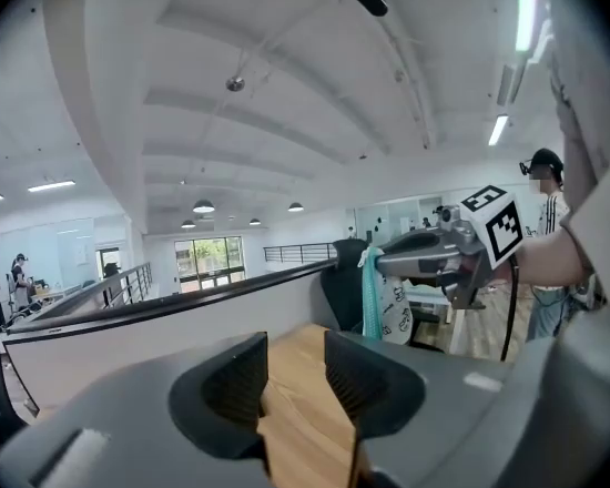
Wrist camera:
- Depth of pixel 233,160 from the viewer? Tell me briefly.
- Depth: 4.07 meters.
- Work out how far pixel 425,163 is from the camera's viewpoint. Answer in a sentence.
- I'd say 4.03 meters.
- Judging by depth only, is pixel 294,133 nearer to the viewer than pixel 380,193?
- Yep
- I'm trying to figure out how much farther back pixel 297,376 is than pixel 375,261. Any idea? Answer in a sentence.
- Pixel 297,376 is 0.23 meters farther back.
